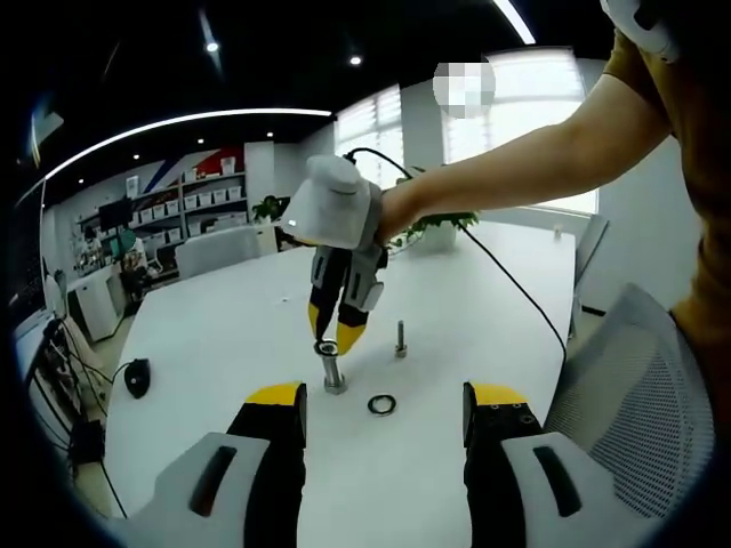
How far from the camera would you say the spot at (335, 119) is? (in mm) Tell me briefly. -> The camera is separated from the spot at (335, 119) by 3828 millimetres.
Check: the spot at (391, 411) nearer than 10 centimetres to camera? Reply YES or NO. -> NO
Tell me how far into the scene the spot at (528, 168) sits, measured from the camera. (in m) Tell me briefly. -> The spot at (528, 168) has a depth from the camera of 0.190 metres.
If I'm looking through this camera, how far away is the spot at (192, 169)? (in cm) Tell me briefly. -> The spot at (192, 169) is at a depth of 328.1 centimetres.
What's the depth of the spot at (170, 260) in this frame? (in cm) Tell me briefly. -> The depth of the spot at (170, 260) is 313.5 centimetres.
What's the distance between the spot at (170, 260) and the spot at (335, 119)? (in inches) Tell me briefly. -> Measured point to point, the spot at (170, 260) and the spot at (335, 119) are 159.2 inches apart.
